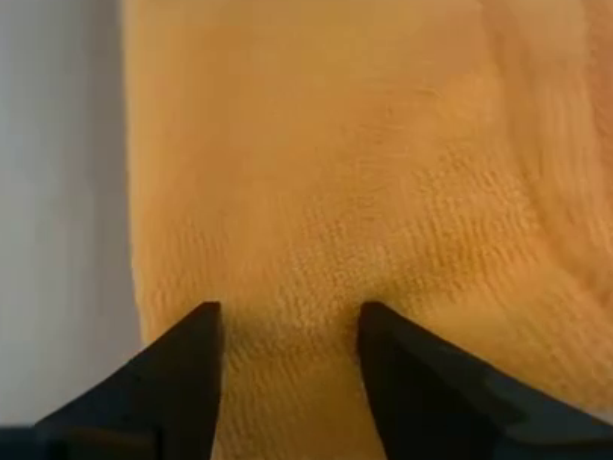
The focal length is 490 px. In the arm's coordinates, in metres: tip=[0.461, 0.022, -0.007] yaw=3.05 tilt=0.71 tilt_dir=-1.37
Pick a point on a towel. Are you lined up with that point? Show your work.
Towel: at (429, 144)
Going straight down, the gripper lands at: (300, 334)
Gap right in the image ≈ 0.031 m
Gap up in the image ≈ 0.044 m
Image right, in the arm's axes = (cos(yaw), sin(yaw)) = (cos(3.05), sin(3.05)) = (-0.996, 0.091)
Image up, in the arm's axes = (-sin(yaw), cos(yaw)) = (-0.091, -0.996)
Move = gap right · image right + gap up · image up = 0.031 · (-0.996, 0.091) + 0.044 · (-0.091, -0.996) = (-0.035, -0.041) m
Goal = tip + move = (0.461, 0.022) + (-0.035, -0.041) = (0.426, -0.019) m
Distance to move = √((-0.035)² + (-0.041)²) = 0.054 m
Lined up (within 0.02 m)? 0.054 ≥ 0.02, so no
